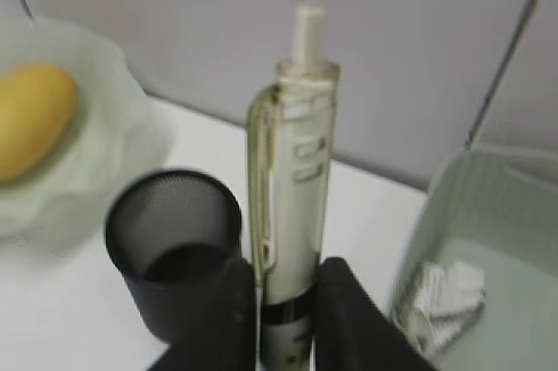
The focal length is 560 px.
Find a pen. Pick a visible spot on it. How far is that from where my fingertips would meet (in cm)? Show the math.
Where the fingertips would meet: pixel (288, 303), depth ≈ 12.1 cm
Pen: pixel (293, 113), depth ≈ 9.3 cm
Ahead = object depth − fingertip depth = 9.3 − 12.1 = -2.8 cm
Right of the fingertips ≈ 0.1 cm
Down from the fingertips ≈ -3.8 cm
Straight-line distance = √(ahead² + right² + down²) = √((-2.8)² + 0.1² + (-3.8)²) = 4.7 cm
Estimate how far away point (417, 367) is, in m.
0.079
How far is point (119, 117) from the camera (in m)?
0.482
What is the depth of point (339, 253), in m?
0.433
